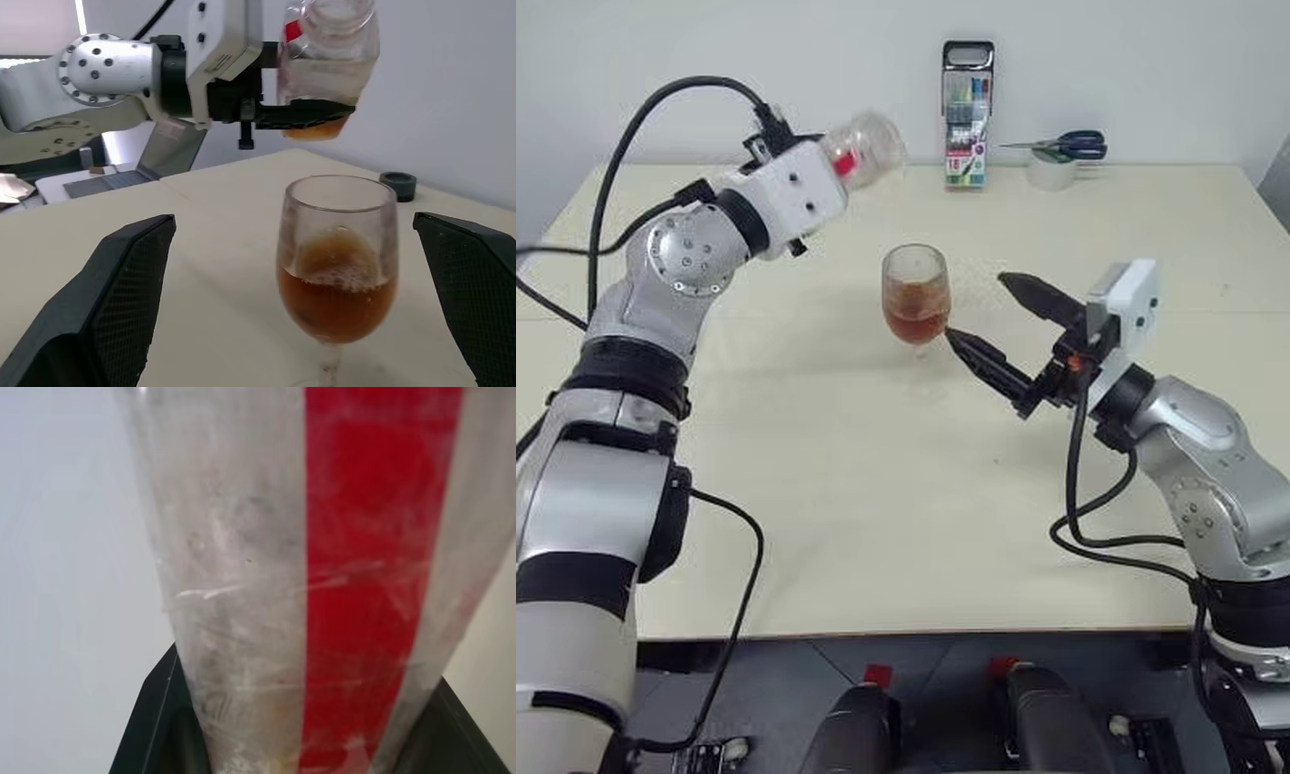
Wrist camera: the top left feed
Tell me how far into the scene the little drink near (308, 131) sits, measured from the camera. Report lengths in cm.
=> 25.9 cm
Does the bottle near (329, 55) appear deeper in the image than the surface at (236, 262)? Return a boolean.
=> false
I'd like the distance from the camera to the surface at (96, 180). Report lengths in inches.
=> 36.7 in
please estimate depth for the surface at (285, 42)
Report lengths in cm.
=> 19.9 cm
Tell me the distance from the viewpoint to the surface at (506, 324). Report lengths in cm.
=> 6.6 cm
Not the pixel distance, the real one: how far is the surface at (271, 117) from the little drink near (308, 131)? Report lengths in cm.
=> 3.4 cm
